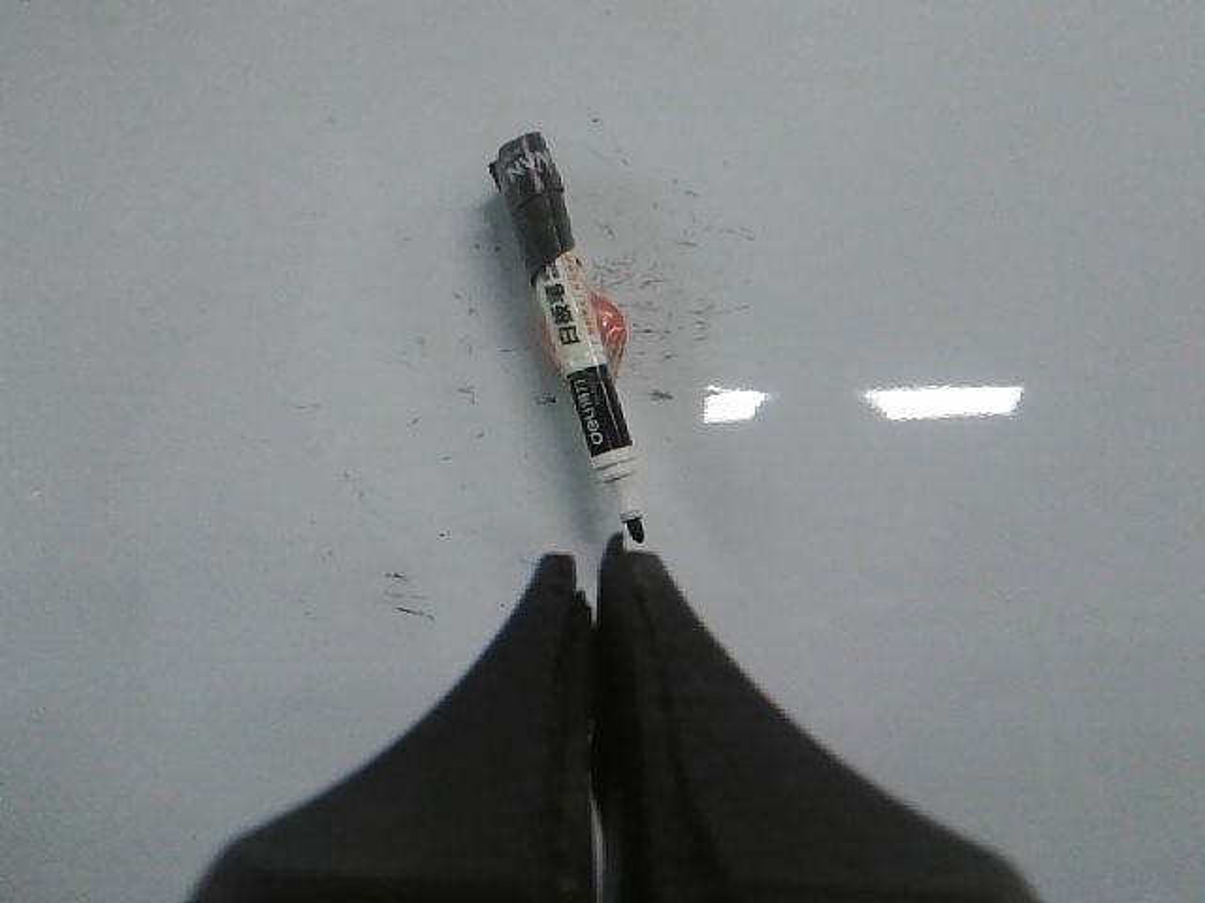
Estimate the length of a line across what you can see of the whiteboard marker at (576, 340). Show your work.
Physical size ≈ 1.6 cm
Opposite edges: (554, 348), (600, 332)
Apparent size = sqrt((600 - 554)^2 + (348 - 332)^2) = 49 px
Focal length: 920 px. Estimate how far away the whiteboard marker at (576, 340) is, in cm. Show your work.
Distance = focal length * physical size / apparent size = 920 * 1.6 / 49 = 30.0 cm
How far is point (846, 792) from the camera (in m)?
0.069
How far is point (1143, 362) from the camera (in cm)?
31.9
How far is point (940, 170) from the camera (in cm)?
32.5
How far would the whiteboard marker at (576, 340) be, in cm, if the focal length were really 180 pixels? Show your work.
Distance = focal length * physical size / apparent size = 180 * 1.6 / 49 = 5.9 cm
